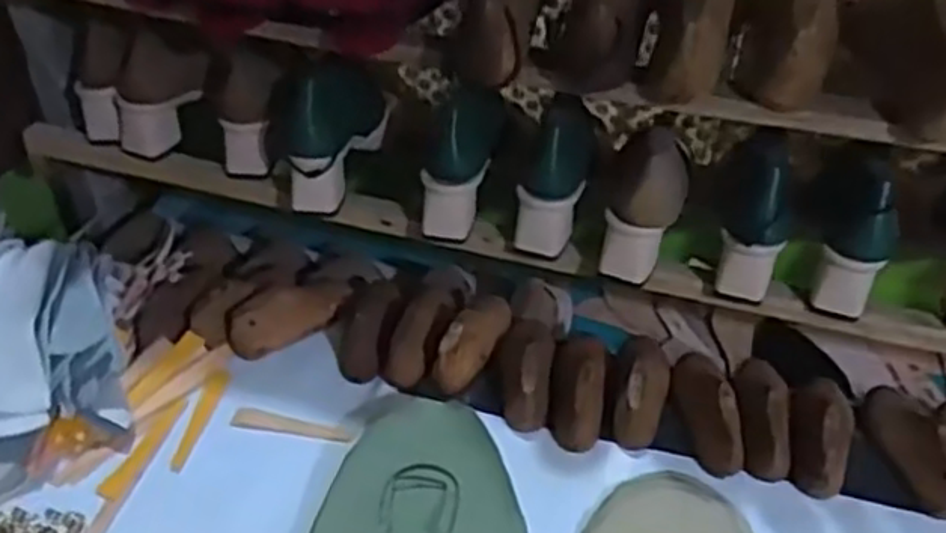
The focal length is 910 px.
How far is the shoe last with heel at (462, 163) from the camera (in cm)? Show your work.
Opposite edges: (479, 85), (434, 238)
Actual size ≈ 15.4 cm
Size in pixels = √((479 - 434)² + (238 - 85)²) = 159 px
Depth = focal length · actual size / size in pixels = 910 · 15.4 / 159 = 88.1 cm
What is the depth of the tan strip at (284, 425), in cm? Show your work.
Opposite edges: (233, 416), (353, 434)
Actual size ≈ 11.1 cm
Size in pixels = √((353 - 233)² + (434 - 416)²) = 121 px
Depth = focal length · actual size / size in pixels = 910 · 11.1 / 121 = 83.5 cm
